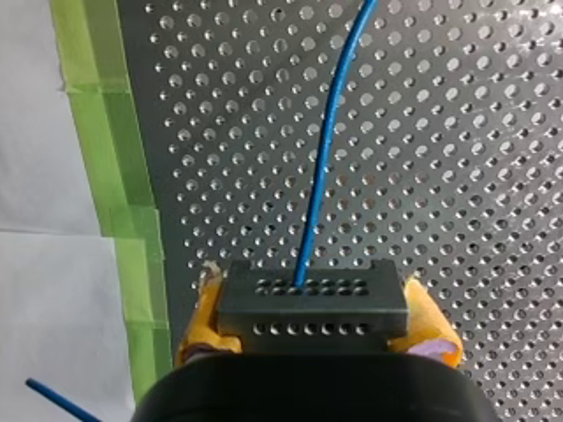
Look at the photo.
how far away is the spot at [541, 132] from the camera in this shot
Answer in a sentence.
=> Relative to the camera, the spot at [541, 132] sits at a depth of 37.6 cm.
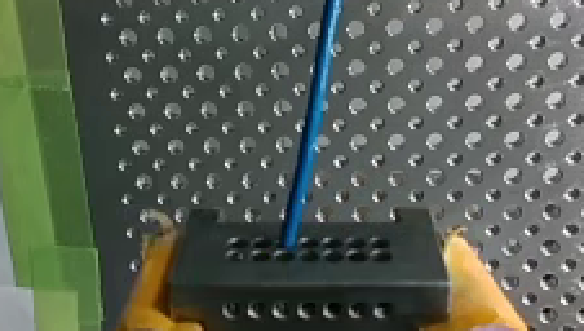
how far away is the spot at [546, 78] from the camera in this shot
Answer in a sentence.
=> Relative to the camera, the spot at [546, 78] sits at a depth of 39.3 cm.
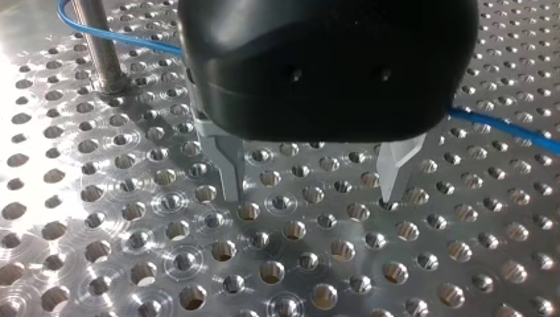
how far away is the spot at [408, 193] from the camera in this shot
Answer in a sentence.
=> Relative to the camera, the spot at [408, 193] sits at a depth of 17.3 cm.
